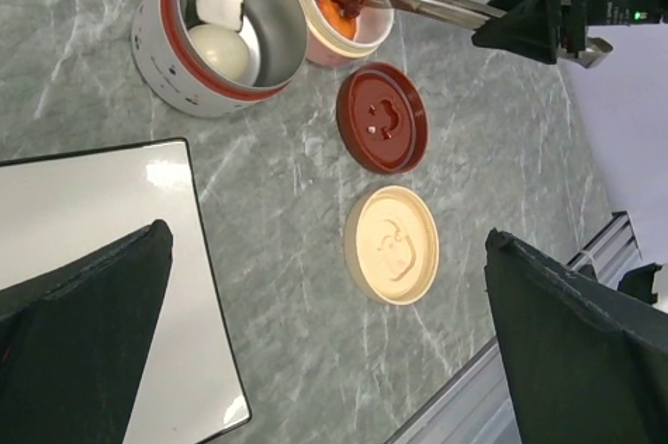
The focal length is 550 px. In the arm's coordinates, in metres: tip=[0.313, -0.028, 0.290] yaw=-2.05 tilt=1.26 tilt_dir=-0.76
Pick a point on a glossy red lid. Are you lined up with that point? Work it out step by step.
Glossy red lid: at (383, 122)
Where the gripper would land if lowered vertically: (62, 288)
Gap right in the picture ~ 0.283 m
Gap up in the picture ~ 0.186 m
Picture right, in the arm's axes = (cos(yaw), sin(yaw)) = (cos(-2.05), sin(-2.05)) = (-0.461, -0.887)
Picture up, in the arm's axes = (-sin(yaw), cos(yaw)) = (0.887, -0.461)
Move = gap right * picture right + gap up * picture up = 0.283 * (-0.461, -0.887) + 0.186 * (0.887, -0.461) = (0.035, -0.337) m
Goal = tip + move = (0.313, -0.028) + (0.035, -0.337) = (0.348, -0.365) m
Distance to move = sqrt(0.035**2 + (-0.337)**2) = 0.339 m
Lined up (within 0.02 m)? 0.339 >= 0.02, so no
